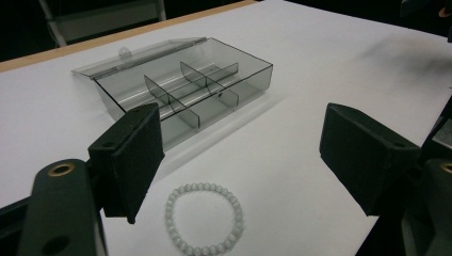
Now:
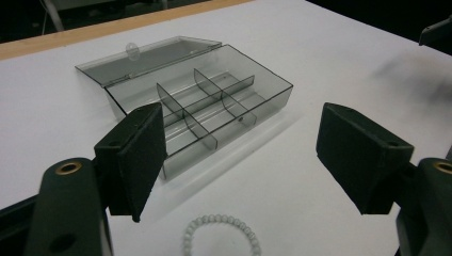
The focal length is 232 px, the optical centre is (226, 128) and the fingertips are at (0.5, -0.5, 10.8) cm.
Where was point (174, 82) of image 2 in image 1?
[163, 77]
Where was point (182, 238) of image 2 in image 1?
[164, 205]
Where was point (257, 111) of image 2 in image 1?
[238, 90]
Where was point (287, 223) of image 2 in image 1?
[270, 187]
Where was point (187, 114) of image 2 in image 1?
[173, 99]
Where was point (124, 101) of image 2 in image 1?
[116, 95]
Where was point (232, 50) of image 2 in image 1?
[216, 42]
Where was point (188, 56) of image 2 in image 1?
[172, 49]
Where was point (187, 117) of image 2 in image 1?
[173, 103]
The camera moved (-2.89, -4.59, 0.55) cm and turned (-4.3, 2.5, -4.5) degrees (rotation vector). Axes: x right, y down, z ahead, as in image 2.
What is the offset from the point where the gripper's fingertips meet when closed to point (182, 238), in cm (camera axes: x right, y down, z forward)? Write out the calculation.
Match in image 1: (164, 205)
Lens distortion: small
Without the rotation = (164, 205) rotated by (4.3, -2.5, 4.5) degrees = (149, 182)
Disparity in y = 182 - 238 = -56 px
Pixels from centre = 182 - 128 = 54 px
Depth = (focal length · move down - pixels from centre · move ahead) / disparity = (232 · (-4.59) - 54 · 0.55) / (-56) = (-1064.88 - 29.7) / (-56) = -1094.58 / (-56) = 19.5 cm
Right of the camera = (x - centre x) · depth / focal length = (182 - 226) · 19.5 / 232 = -3.7 cm
Down from the camera = (y - centre y) · depth / focal length = (238 - 128) · 19.5 / 232 = 9.2 cm
Offset = (right, down, depth) - fingertips = (-3.7, 9.2, 19.5) - (0.5, -0.5, 10.8) = (-4.2, 9.7, 8.7) cm
Between the fingers? no
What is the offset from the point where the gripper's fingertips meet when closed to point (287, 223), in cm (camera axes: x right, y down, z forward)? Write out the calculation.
Match in image 1: (270, 187)
Lens distortion: small
Without the rotation = (270, 187) rotated by (4.3, -2.5, 4.5) degrees = (255, 171)
Disparity in y = 171 - 223 = -52 px
Pixels from centre = 171 - 128 = 43 px
Depth = (focal length · move down - pixels from centre · move ahead) / disparity = (232 · (-4.59) - 43 · 0.55) / (-52) = (-1064.88 - 23.65) / (-52) = -1088.53 / (-52) = 20.9 cm
Right of the camera = (x - centre x) · depth / focal length = (287 - 226) · 20.9 / 232 = 5.5 cm
Down from the camera = (y - centre y) · depth / focal length = (223 - 128) · 20.9 / 232 = 8.6 cm
Offset = (right, down, depth) - fingertips = (5.5, 8.6, 20.9) - (0.5, -0.5, 10.8) = (5.0, 9.1, 10.1) cm
Between the fingers? no
